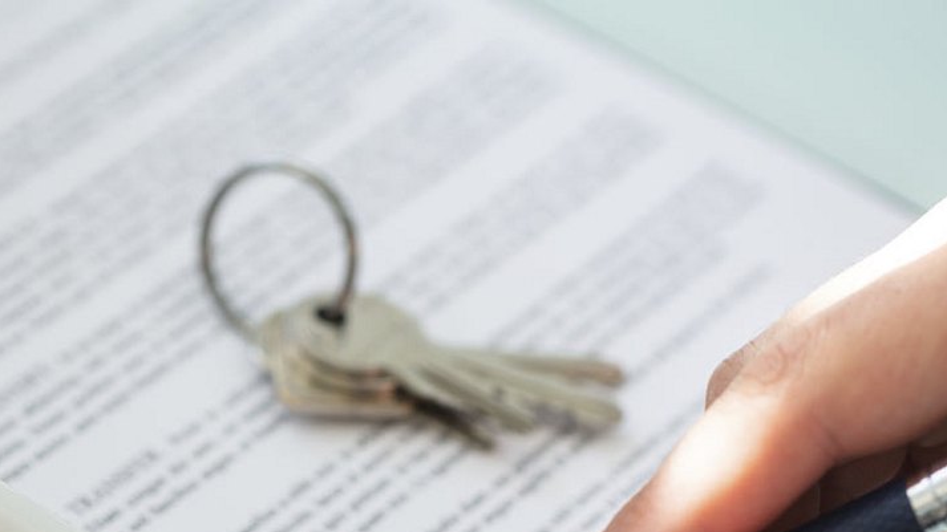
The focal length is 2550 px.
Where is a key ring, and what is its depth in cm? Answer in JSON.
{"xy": [331, 200], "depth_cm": 43.3}
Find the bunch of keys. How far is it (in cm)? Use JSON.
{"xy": [403, 354], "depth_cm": 42.1}
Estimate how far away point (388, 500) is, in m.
0.400
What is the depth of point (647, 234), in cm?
45.1
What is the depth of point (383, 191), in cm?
46.0
